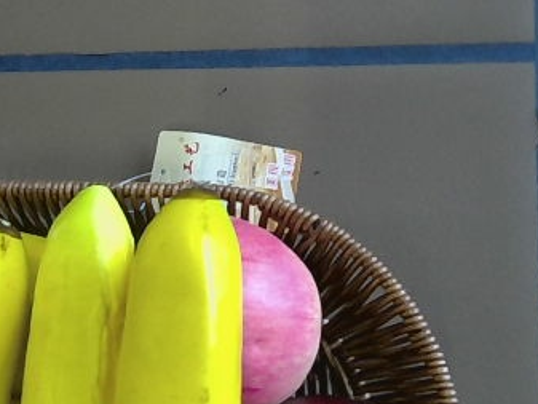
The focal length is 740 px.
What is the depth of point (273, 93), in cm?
37.4
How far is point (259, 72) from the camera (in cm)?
37.7
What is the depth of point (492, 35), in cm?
36.2
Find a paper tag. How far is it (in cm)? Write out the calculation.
Location: (198, 157)
Endpoints: (156, 153), (299, 174)
Size in pixels = sqrt((299 - 156)^2 + (174 - 153)^2) = 145 px
Real size: about 7.2 cm
Distance = focal length * real size / size in pixels = 740 * 7.2 / 145 = 36.7 cm
